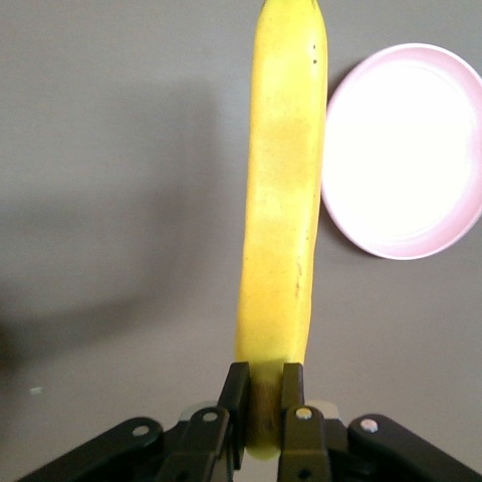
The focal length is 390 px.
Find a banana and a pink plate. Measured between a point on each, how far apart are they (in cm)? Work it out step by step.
Banana: at (280, 212), depth ≈ 14.1 cm
Pink plate: at (415, 152), depth ≈ 37.8 cm
Offset across the image ≈ 14.6 cm
Depth offset = 37.8 − 14.1 = 23.7 cm
Distance = √(offset across the image² + depth offset²) = √(14.6² + 23.7²) = 27.8 cm
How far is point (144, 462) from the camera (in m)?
0.10
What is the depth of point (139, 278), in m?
0.33
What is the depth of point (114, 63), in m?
0.29
